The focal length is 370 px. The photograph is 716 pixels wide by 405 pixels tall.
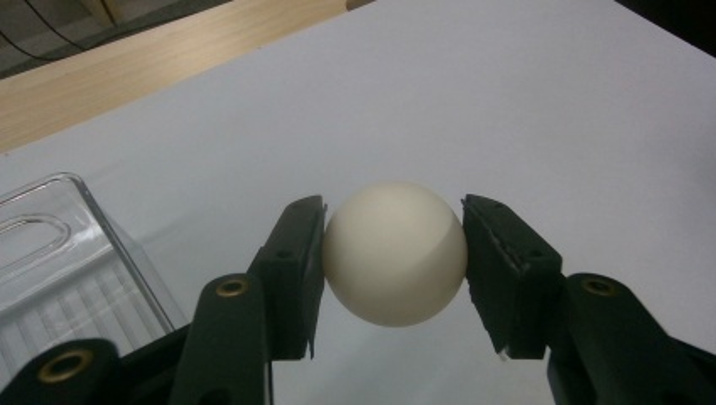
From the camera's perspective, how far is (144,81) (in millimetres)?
316

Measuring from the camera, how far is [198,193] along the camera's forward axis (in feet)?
0.83

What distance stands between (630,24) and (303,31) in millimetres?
385

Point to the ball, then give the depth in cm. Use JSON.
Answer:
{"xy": [395, 253], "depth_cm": 8.1}

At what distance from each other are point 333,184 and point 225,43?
0.654ft

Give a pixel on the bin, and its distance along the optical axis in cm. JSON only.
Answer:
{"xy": [63, 269], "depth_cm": 21.4}

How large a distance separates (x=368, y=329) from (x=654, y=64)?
424mm

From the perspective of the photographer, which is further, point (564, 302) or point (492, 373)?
point (492, 373)

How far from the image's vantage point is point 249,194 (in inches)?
10.13

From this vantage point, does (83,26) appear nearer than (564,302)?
No

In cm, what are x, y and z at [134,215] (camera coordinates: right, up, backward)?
(-14.7, -0.8, -23.9)

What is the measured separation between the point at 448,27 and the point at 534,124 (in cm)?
13.9

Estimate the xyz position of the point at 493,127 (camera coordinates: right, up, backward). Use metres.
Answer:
(0.118, 0.066, -0.319)

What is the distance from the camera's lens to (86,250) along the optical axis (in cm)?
21.6

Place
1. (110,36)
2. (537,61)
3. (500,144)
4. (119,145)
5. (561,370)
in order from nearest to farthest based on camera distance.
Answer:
(561,370) → (119,145) → (500,144) → (537,61) → (110,36)

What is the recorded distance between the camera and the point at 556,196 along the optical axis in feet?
0.95

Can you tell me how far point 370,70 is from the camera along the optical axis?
1.094 feet

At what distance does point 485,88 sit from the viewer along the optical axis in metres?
0.34

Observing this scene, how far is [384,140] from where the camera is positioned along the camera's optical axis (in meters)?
0.30
